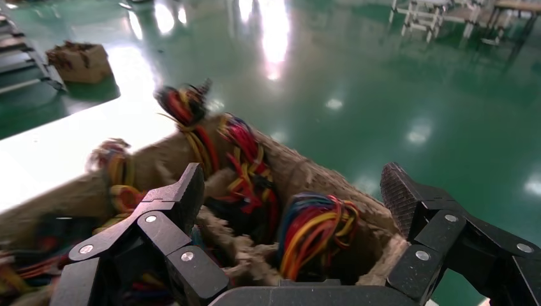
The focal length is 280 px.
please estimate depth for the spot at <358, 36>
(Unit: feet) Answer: It's about 11.3 feet away.
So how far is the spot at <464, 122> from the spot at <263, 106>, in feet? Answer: That's roughly 4.9 feet.
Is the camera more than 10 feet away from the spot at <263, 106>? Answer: no
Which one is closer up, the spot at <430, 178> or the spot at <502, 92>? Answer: The spot at <430, 178> is closer.
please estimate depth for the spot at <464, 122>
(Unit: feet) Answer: Close to 6.7 feet.
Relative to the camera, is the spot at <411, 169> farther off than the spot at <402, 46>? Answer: no
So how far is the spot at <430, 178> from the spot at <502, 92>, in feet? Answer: 4.9 feet or so.
